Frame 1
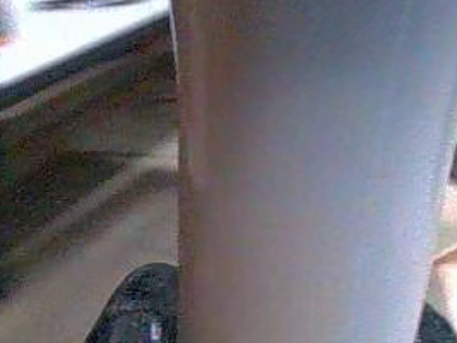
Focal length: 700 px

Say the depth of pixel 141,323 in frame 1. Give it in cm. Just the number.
7
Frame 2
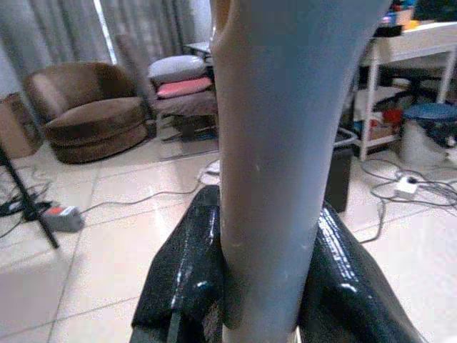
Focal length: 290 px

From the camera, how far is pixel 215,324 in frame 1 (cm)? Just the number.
6
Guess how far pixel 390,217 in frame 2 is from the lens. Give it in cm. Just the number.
117
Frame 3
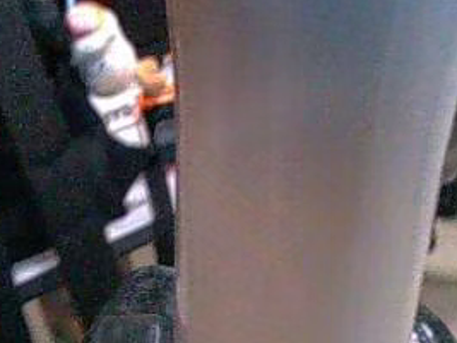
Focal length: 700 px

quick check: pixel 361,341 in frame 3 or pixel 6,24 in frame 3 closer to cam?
pixel 361,341 in frame 3
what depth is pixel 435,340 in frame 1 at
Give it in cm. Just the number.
6
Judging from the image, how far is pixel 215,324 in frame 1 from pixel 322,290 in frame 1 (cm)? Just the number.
1
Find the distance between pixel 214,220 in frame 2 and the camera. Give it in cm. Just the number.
7
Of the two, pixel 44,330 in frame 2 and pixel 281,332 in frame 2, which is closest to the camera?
pixel 281,332 in frame 2
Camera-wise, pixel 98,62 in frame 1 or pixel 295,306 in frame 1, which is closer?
pixel 295,306 in frame 1
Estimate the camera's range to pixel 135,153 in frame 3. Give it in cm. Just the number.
68
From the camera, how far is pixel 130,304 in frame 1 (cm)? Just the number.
7
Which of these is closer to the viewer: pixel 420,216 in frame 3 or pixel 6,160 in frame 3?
pixel 420,216 in frame 3
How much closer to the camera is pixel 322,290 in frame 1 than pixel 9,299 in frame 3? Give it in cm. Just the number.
46
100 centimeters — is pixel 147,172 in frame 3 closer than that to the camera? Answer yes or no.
Yes.
